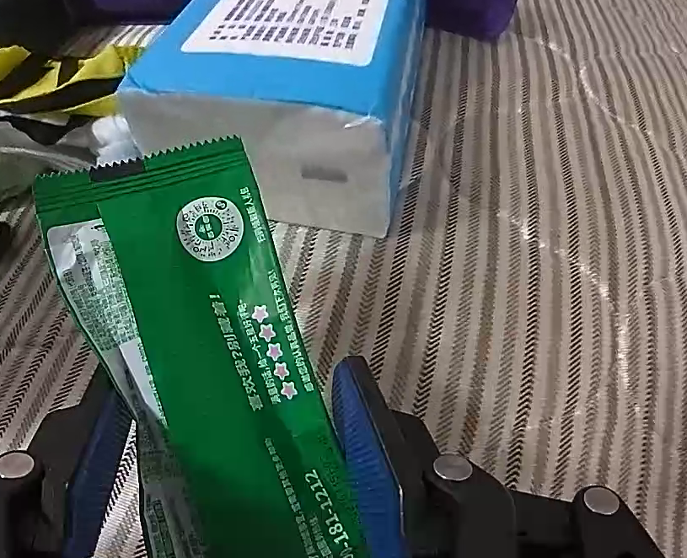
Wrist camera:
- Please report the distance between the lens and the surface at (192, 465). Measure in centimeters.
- 9.9 cm.
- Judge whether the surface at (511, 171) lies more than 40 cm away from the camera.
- Nope.
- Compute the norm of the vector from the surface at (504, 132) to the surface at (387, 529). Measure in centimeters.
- 18.6 cm.
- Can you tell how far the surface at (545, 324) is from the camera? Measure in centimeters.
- 16.7 cm.
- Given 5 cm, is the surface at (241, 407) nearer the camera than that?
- Nope.
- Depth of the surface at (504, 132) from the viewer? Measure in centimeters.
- 21.8 cm.
